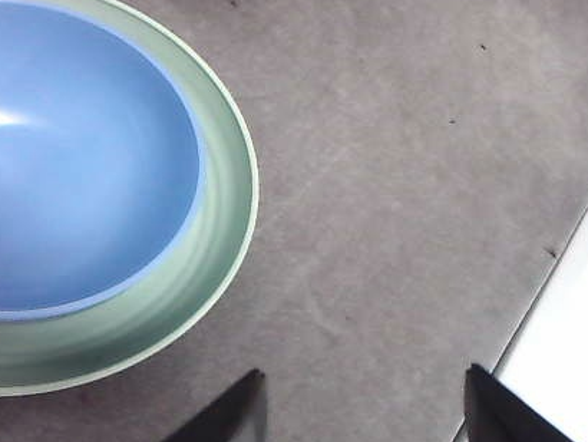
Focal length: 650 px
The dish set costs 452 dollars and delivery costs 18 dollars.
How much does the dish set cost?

The dish set costs 452 dollars.

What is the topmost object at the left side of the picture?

A blue bowl

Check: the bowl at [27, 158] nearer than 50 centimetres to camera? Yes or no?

yes

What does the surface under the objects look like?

Mottled grey-brown surface

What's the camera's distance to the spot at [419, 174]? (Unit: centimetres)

39

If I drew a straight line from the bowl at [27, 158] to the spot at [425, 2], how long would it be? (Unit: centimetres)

29

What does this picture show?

A blue bowl sits inside a larger pale green dish on a grey-brown surface, with dark gripper tips at the bottom edge and something white at the right.

